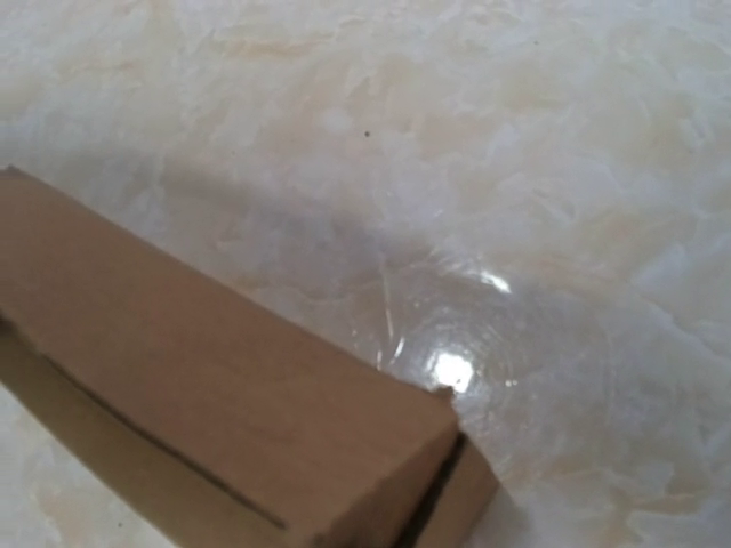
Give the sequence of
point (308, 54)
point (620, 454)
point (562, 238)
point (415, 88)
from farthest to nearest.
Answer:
point (308, 54) → point (415, 88) → point (562, 238) → point (620, 454)

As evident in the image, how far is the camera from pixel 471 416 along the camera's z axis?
197 mm

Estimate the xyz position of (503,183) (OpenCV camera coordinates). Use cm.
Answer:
(5.7, -3.6, 22.8)

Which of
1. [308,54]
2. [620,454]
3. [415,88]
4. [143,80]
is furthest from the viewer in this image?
[143,80]

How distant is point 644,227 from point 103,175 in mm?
262

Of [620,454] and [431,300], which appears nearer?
[620,454]

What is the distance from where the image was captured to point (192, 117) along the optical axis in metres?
0.29

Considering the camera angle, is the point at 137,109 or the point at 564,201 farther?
the point at 137,109

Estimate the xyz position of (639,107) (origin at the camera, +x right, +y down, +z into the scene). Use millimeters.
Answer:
(116, -69, 223)

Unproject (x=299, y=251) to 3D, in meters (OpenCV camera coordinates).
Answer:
(-0.025, -0.009, 0.242)

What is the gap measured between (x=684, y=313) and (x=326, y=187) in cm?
15.2

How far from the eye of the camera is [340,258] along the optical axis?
235mm

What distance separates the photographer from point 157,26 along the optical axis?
13.08 inches

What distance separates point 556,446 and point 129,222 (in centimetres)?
21.8

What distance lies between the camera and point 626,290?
0.20 meters

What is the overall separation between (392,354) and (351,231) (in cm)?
5.6

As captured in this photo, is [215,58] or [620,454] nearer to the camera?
[620,454]

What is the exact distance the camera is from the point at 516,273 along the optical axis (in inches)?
8.35

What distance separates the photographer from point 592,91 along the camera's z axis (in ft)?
0.76

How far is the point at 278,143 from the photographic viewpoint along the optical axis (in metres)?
0.27

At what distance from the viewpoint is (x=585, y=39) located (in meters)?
0.24

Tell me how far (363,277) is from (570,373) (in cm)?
8.6

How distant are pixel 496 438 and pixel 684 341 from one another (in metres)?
0.07
